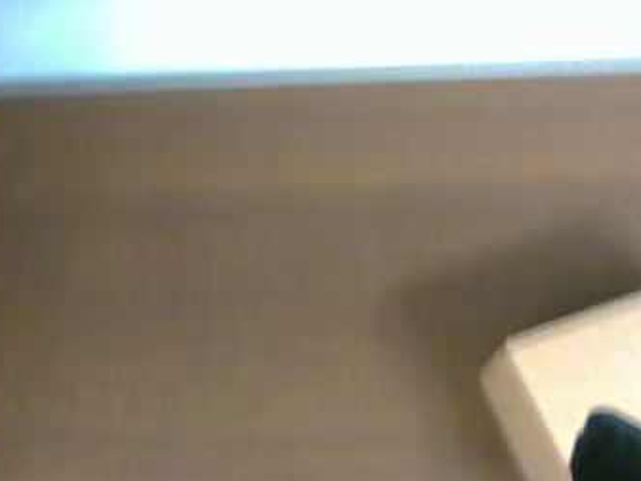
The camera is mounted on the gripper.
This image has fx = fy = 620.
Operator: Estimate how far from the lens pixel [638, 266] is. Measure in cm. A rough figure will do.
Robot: 56 centimeters
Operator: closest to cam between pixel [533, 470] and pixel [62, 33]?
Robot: pixel [533, 470]
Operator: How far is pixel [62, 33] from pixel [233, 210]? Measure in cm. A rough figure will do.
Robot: 25 centimeters
